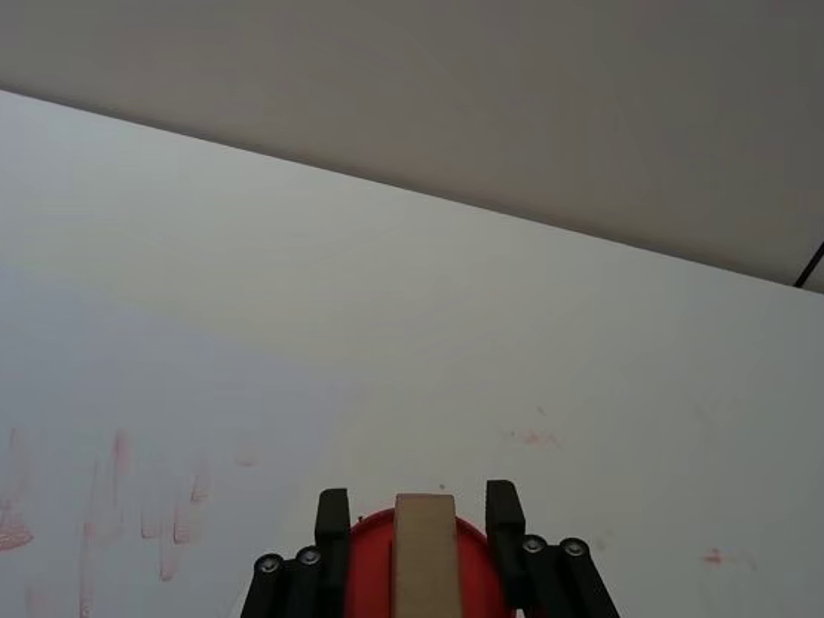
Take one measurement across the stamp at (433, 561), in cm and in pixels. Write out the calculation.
Real size ~ 1.6 cm
Edges: (394, 561), (458, 561)
Apparent size = 458 - 394 = 64 px
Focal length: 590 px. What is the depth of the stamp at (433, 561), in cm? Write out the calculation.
Depth = focal length * real size / apparent size = 590 * 1.6 / 64 = 14.8 cm
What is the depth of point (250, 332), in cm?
28.4
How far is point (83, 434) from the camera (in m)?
0.231
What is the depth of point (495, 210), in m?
0.394
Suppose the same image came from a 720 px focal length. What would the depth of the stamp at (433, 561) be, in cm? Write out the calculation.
Depth = focal length * real size / apparent size = 720 * 1.6 / 64 = 18.0 cm
